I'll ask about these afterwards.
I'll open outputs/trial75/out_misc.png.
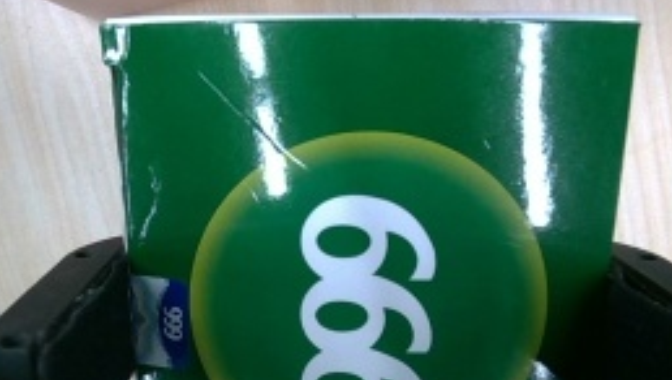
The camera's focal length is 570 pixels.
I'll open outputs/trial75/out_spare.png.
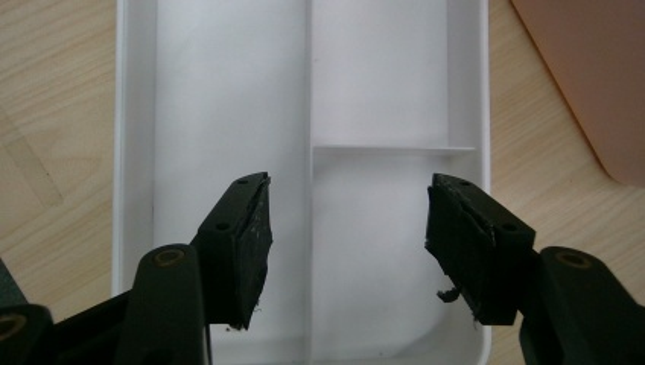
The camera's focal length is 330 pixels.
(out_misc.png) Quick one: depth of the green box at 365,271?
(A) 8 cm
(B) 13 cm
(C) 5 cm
A
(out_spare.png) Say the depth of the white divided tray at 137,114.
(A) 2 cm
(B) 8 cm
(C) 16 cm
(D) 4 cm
C
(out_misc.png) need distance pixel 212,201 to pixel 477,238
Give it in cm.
4 cm
